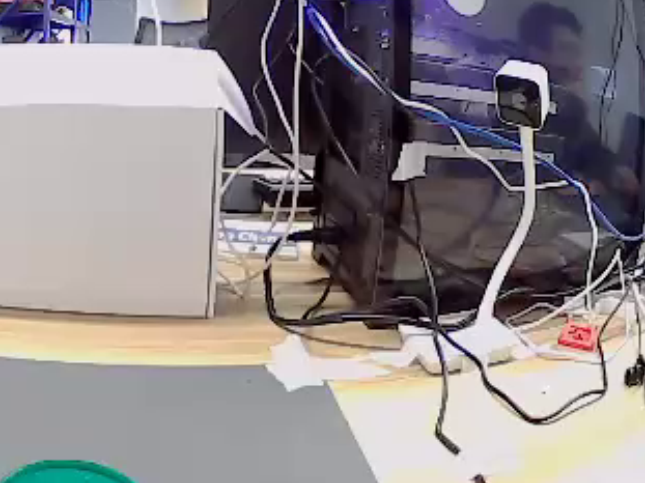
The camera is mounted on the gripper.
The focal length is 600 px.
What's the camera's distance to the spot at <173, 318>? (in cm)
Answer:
~52.9 centimeters
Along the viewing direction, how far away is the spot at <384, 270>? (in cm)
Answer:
~53.4 centimeters
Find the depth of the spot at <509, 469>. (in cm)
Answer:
~32.7 centimeters
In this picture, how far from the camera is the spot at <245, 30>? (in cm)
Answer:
~59.2 centimeters
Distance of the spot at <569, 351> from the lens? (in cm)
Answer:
~49.5 centimeters
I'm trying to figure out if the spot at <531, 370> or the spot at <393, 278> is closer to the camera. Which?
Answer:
the spot at <531, 370>
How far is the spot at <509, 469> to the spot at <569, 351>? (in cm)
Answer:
~21.1 centimeters
